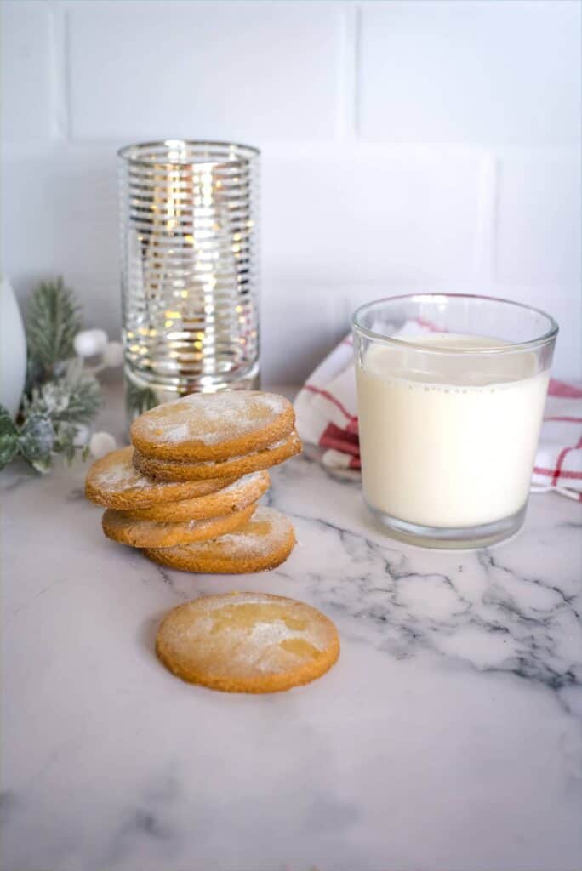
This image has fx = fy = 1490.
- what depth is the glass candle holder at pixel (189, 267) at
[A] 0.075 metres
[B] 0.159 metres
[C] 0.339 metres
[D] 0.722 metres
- [D]
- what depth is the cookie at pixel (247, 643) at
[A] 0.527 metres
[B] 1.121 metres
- [A]
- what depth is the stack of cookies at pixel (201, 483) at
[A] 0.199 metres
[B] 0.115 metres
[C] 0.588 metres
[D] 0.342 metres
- [C]
